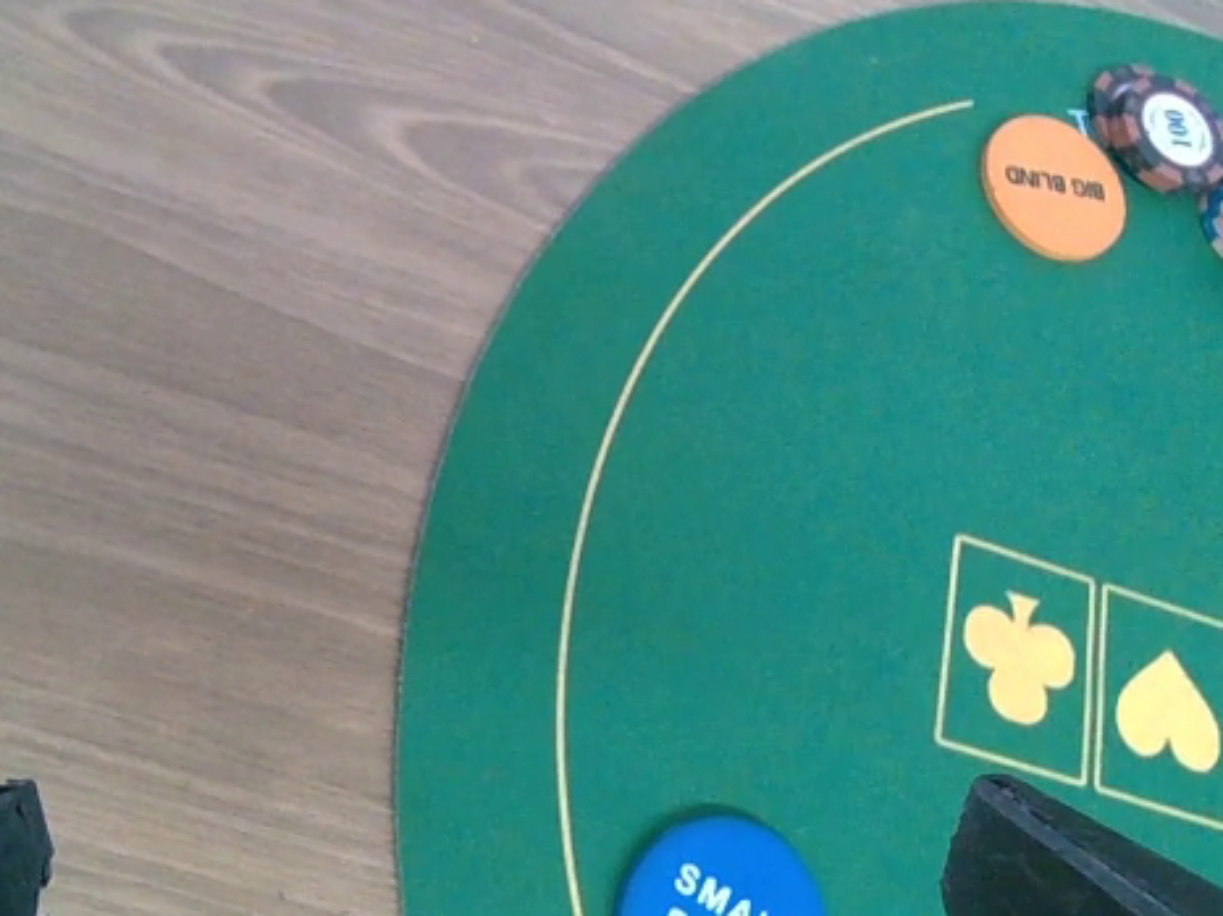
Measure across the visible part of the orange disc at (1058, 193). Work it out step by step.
Physical span ≈ 4.8 cm
Edge pixels: (996, 131), (1109, 245)
Span in pixels = sqrt((1109 - 996)^2 + (245 - 131)^2) = 161 px
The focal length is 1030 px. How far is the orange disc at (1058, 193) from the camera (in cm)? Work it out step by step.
Depth = focal length * physical span / span in pixels = 1030 * 4.8 / 161 = 30.7 cm
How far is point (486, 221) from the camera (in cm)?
26.8
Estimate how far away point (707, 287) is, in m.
0.275
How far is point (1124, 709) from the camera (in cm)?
26.5
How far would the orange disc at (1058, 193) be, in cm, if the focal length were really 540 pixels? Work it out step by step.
Depth = focal length * physical span / span in pixels = 540 * 4.8 / 161 = 16.1 cm
